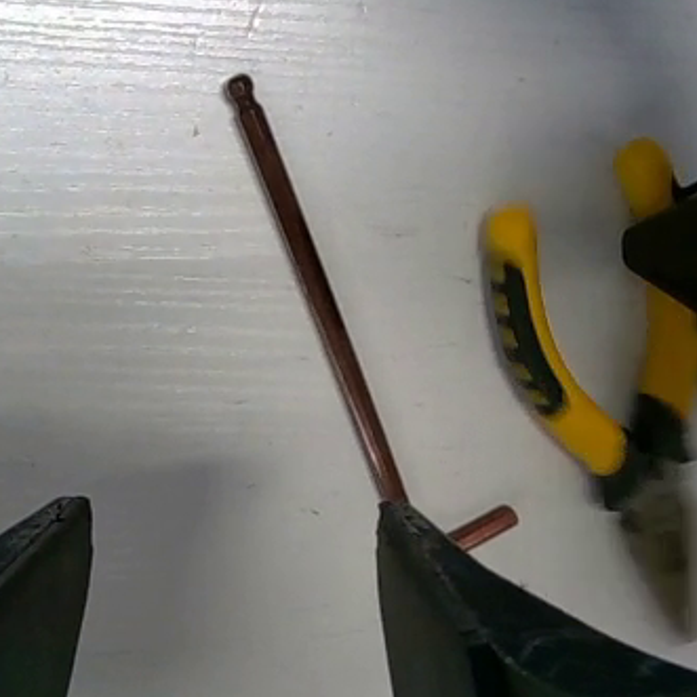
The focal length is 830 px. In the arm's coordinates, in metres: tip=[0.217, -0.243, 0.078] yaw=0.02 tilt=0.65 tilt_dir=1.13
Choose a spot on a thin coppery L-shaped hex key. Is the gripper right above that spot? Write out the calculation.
Thin coppery L-shaped hex key: pixel (329, 323)
Where the gripper would land: (158, 416)
Error right in the picture ≈ 0.043 m
Error up in the picture ≈ 0.022 m
Picture right, in the arm's axes = (cos(yaw), sin(yaw)) = (cos(0.02), sin(0.02)) = (1.000, 0.020)
Picture up, in the arm's axes = (-sin(yaw), cos(yaw)) = (-0.020, 1.000)
Move = error right · picture right + error up · picture up = 0.043 · (1.000, 0.020) + 0.022 · (-0.020, 1.000) = (0.043, 0.023) m
Goal = tip + move = (0.217, -0.243) + (0.043, 0.023) = (0.260, -0.220) m
Length of the move = √(0.043² + 0.023²) = 0.049 m
Lined up (within 0.02 m)? 0.049 ≥ 0.02, so no
